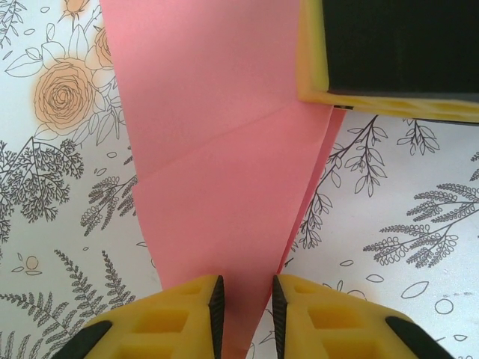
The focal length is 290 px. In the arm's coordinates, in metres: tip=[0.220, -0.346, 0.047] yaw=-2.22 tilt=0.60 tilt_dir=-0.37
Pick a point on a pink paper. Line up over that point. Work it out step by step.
Pink paper: at (217, 211)
Where the gripper would land: (258, 272)
Offset right in the image ≈ -0.017 m
Offset up in the image ≈ 0.025 m
Image right, in the arm's axes = (cos(yaw), sin(yaw)) = (cos(-2.22), sin(-2.22)) = (-0.605, -0.797)
Image up, in the arm's axes = (-sin(yaw), cos(yaw)) = (0.797, -0.605)
Move = offset right · image right + offset up · image up = -0.017 · (-0.605, -0.797) + 0.025 · (0.797, -0.605) = (0.030, -0.002) m
New position = tip + move = (0.220, -0.346) + (0.030, -0.002) = (0.250, -0.348) m
Length of the move = √(0.030² + (-0.002)²) = 0.030 m
Already lined up (within 0.02 m)? 0.030 ≥ 0.02, so no
